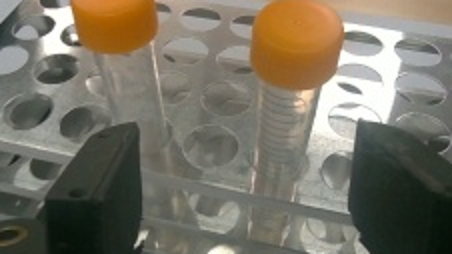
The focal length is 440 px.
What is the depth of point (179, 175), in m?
0.143
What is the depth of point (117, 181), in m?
0.083
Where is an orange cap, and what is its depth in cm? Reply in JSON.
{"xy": [115, 11], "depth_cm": 10.1}
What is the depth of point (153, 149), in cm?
14.3
